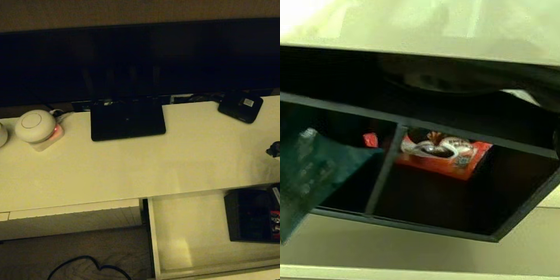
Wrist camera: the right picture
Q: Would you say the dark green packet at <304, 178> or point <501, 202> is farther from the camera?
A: Point <501, 202>
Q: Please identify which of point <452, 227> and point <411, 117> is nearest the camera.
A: Point <411, 117>
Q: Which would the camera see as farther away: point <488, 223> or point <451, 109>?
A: Point <488, 223>
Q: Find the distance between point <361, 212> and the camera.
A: 0.213 meters
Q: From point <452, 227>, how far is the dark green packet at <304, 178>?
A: 0.097 meters
